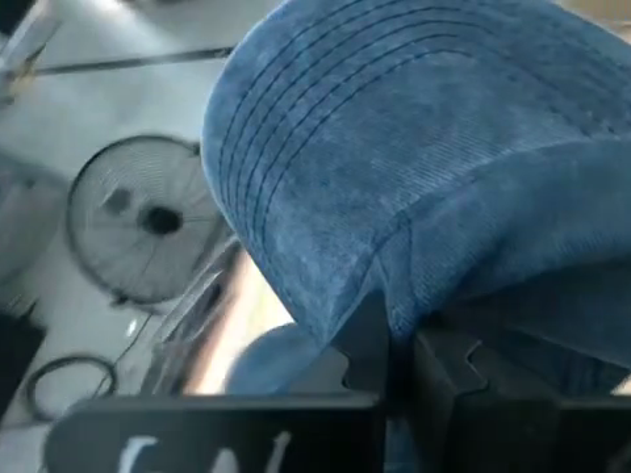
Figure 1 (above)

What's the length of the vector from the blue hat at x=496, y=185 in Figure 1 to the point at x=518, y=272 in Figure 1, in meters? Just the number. 0.020
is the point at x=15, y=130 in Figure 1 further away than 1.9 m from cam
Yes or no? yes
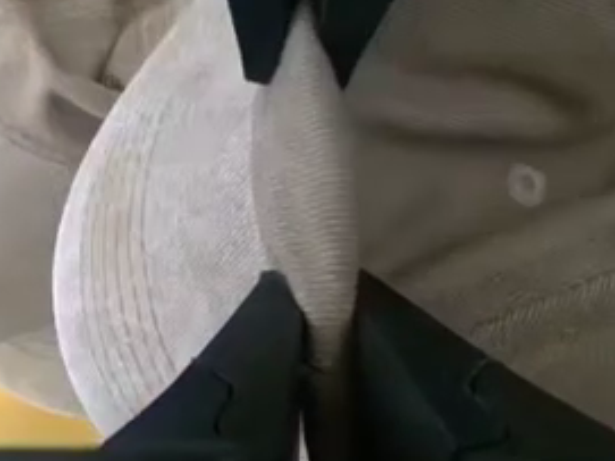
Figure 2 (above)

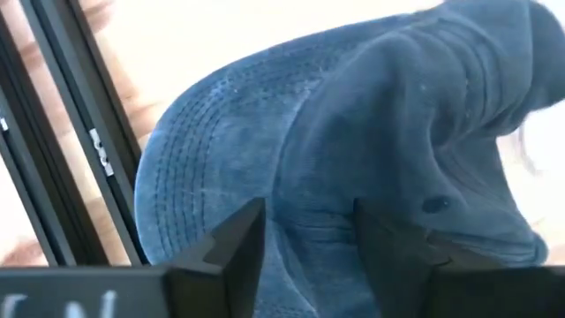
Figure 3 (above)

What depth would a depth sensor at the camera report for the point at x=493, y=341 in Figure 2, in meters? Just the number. 0.125
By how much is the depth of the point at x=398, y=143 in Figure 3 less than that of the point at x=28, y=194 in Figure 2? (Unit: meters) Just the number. 0.095
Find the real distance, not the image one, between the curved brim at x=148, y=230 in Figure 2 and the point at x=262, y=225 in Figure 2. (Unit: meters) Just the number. 0.024
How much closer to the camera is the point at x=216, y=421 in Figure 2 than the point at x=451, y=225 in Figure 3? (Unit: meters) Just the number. 0.039
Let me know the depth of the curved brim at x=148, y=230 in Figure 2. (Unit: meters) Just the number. 0.117
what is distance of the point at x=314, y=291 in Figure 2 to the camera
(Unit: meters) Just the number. 0.095
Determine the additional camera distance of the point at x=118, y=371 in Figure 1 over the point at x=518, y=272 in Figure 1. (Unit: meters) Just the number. 1.725
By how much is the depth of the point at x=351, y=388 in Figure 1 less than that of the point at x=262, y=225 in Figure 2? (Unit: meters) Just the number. 0.042
